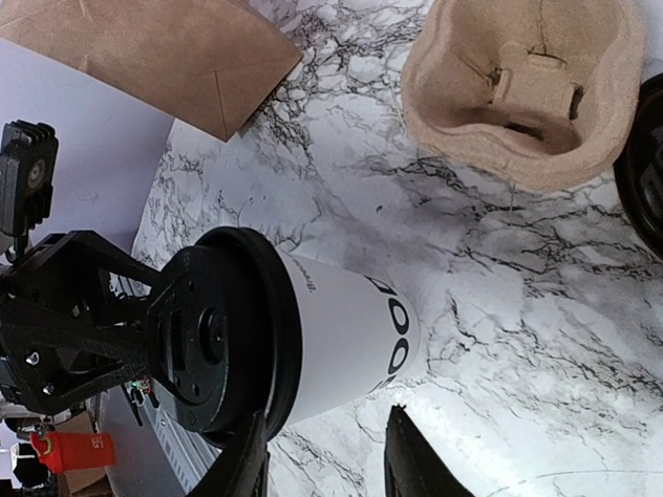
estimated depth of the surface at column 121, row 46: 8.9 in
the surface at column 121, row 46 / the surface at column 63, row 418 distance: 50.9 in
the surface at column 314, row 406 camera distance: 4.8 in
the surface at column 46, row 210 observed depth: 6.0 in
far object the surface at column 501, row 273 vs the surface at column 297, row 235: the surface at column 297, row 235
